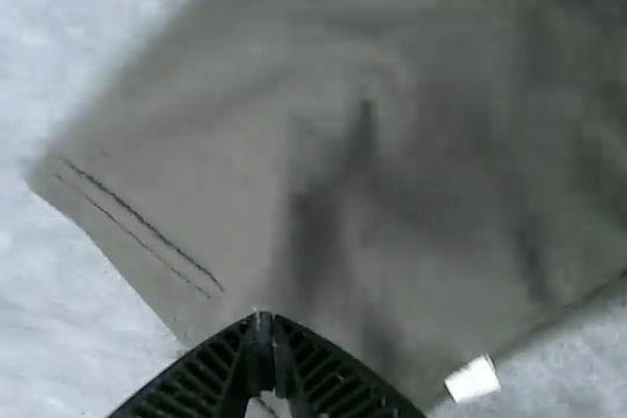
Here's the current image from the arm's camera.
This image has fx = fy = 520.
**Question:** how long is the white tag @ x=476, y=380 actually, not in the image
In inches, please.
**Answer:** ~0.6 in

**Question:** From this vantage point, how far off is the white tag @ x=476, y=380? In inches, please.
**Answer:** ~6.4 in

